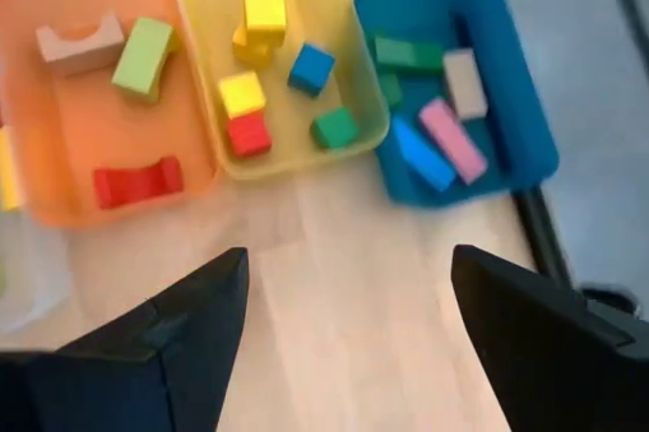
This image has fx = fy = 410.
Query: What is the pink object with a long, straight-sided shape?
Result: A rectangular toy block
Query: What move in the gripper's own frame would carry the fingertips to the orange bin at pixel (93,114) (centimetres)?
Result: left 18.8 cm / up 0.6 cm / forward 24.8 cm
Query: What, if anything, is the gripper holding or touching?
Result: The gripper is not holding anything.
Query: left/right distance from the fingertips to the yellow bin at pixel (272,69)
Answer in centimetres.
Result: left 4.3 cm
Query: Relative to the gripper, is the red arch at pixel (138,181) on the left? Yes or no?
Result: yes
Query: how to center the jaws on the teal bin at pixel (511,98)? left or right, up or down, how much
Answer in centimetres.
Result: right 16.3 cm / up 1.6 cm
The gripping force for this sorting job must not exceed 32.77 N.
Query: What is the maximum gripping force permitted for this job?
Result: 32.77 N
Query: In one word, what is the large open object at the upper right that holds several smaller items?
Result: Bin
